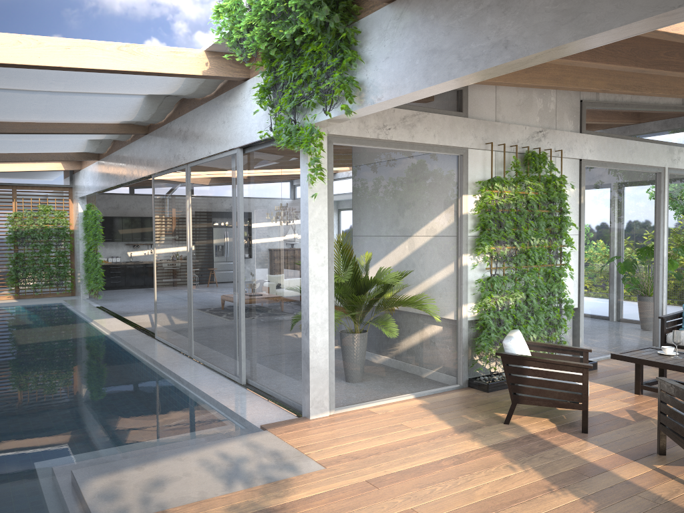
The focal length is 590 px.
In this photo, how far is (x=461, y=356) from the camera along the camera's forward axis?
6.56 m

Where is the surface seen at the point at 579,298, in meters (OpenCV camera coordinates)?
(3.07, 0.54, 7.66)

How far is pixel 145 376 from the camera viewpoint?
7565 mm

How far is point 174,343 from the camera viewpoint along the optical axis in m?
9.06

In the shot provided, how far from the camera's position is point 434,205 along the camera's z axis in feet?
20.7

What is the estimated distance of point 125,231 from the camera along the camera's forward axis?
18855 mm

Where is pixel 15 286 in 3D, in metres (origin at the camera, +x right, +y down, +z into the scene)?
(-8.86, 0.81, 16.08)

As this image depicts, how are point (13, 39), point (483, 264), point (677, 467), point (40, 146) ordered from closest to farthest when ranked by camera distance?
point (677, 467), point (13, 39), point (483, 264), point (40, 146)

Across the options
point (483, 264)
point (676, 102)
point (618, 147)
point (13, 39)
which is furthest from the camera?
point (676, 102)

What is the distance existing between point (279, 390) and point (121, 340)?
486 cm

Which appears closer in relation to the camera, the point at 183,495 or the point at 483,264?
the point at 183,495

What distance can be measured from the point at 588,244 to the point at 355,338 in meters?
3.79

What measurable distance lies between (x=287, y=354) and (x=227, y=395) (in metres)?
0.95

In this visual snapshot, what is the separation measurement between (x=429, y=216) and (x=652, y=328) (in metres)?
4.56

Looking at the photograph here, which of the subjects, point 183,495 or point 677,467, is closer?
point 183,495

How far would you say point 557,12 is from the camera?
10.2ft

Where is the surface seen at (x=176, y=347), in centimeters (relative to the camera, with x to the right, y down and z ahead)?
(-249, 137, 892)

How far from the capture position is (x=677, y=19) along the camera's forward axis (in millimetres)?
2735

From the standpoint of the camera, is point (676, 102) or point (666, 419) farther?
point (676, 102)

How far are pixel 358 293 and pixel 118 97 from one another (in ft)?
15.3

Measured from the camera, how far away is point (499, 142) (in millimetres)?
6739

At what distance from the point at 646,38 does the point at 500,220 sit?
2.27 meters

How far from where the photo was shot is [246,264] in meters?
6.88
